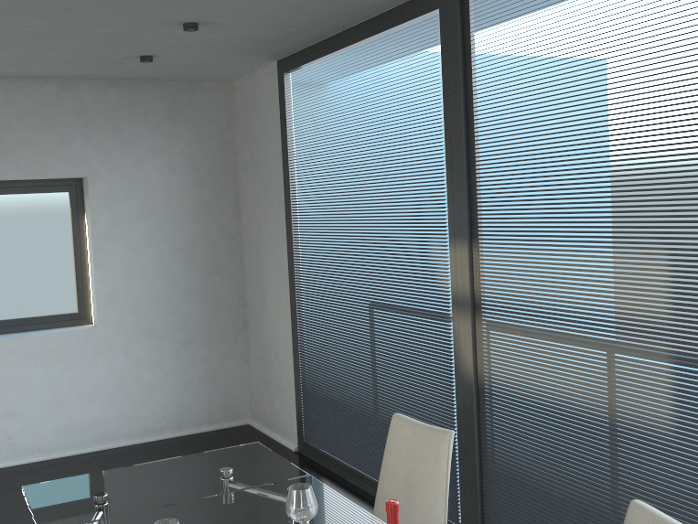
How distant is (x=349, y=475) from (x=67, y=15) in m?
3.08

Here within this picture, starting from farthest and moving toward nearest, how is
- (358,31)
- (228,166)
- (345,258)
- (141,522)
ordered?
(228,166)
(345,258)
(358,31)
(141,522)

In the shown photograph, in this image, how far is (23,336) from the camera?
221 inches

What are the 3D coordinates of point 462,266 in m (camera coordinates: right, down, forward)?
(0.53, 0.02, 3.82)

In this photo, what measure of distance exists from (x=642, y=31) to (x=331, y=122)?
91.8 inches

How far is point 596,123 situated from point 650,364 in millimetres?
900

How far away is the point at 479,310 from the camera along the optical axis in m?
3.75

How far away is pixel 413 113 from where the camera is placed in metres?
4.10

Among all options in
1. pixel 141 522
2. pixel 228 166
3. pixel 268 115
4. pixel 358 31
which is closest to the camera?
pixel 141 522

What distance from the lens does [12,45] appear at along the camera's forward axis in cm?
450

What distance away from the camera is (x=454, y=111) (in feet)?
12.4

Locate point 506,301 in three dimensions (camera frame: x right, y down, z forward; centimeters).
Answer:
(69, 17, 361)

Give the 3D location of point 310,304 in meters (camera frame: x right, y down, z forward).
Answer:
(-0.25, 0.28, 5.32)

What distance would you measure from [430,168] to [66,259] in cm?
319

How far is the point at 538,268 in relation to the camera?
11.0 ft

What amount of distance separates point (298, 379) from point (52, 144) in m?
2.40

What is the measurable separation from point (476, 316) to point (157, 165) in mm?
3162

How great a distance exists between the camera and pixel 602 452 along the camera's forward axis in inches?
125

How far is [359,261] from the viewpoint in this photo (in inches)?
185

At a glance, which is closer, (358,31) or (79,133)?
(358,31)

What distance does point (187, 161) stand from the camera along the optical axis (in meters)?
6.14

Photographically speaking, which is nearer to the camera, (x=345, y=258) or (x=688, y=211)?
(x=688, y=211)

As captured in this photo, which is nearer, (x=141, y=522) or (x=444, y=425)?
(x=141, y=522)
